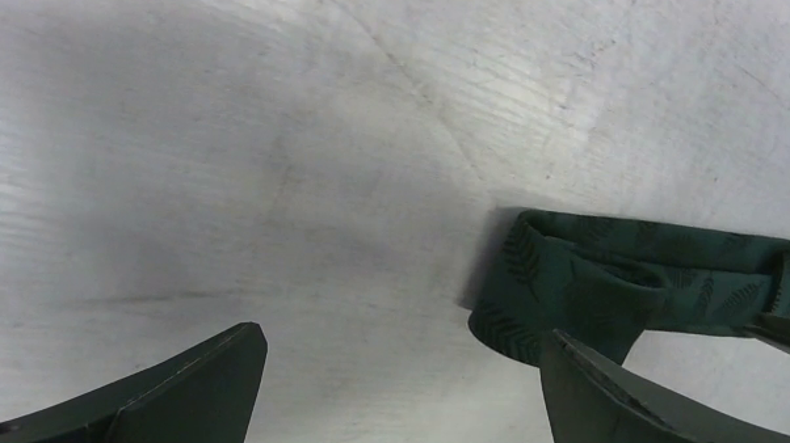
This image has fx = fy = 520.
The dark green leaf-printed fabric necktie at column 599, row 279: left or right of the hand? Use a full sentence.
With respect to the fingers, the dark green leaf-printed fabric necktie at column 599, row 279 is located on the right.
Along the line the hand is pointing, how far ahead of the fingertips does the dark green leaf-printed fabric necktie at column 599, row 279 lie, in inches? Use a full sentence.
Projected onto the approach axis, the distance from the fingertips to the dark green leaf-printed fabric necktie at column 599, row 279 comes to 1.6 in.
